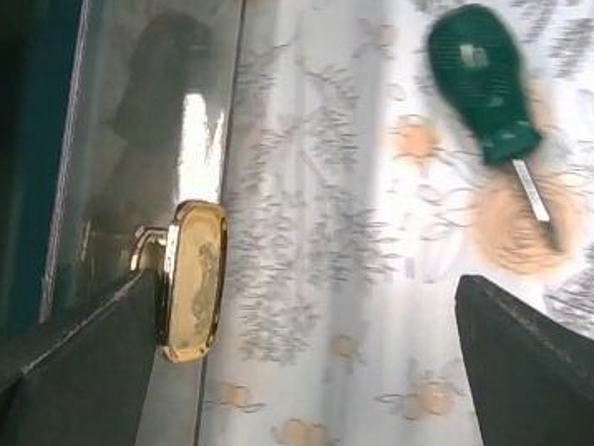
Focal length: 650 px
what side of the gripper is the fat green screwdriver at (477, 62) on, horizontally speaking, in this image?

right

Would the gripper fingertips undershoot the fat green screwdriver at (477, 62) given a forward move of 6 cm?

yes

